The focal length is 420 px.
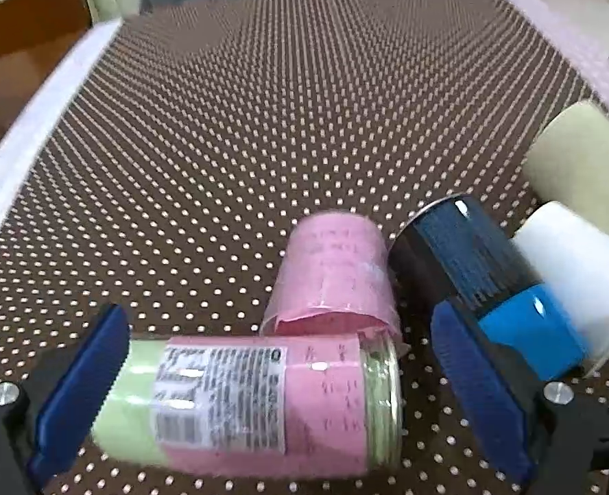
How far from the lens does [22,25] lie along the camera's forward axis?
65.7cm

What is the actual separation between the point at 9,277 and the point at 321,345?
10.59 inches

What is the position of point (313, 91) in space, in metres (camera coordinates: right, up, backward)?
(0.010, 0.150, -0.388)

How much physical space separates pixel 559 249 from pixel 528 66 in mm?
299

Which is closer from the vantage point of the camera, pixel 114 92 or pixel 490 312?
pixel 490 312

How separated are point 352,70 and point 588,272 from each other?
1.024 feet

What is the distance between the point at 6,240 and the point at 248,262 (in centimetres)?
22.8

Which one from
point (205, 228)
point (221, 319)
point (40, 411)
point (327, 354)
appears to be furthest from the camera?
point (205, 228)

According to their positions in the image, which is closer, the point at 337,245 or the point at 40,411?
the point at 40,411

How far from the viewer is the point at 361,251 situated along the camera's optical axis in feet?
0.702

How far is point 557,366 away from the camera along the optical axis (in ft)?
0.523

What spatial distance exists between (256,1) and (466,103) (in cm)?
36.9

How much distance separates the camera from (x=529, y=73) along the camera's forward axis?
38.4 centimetres

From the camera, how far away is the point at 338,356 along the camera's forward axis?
0.551ft

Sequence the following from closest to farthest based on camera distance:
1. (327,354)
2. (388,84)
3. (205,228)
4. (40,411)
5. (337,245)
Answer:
(40,411) < (327,354) < (337,245) < (205,228) < (388,84)

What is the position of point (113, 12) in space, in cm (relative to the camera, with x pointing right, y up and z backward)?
(-102.8, 124.6, -184.8)

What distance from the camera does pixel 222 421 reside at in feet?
0.512

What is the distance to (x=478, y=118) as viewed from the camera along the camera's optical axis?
346mm

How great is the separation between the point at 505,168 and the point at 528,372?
266mm

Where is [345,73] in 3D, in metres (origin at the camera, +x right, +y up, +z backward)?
(0.044, 0.176, -0.405)

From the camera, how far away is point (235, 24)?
502 millimetres

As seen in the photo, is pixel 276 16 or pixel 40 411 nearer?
pixel 40 411

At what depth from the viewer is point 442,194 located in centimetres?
29.9
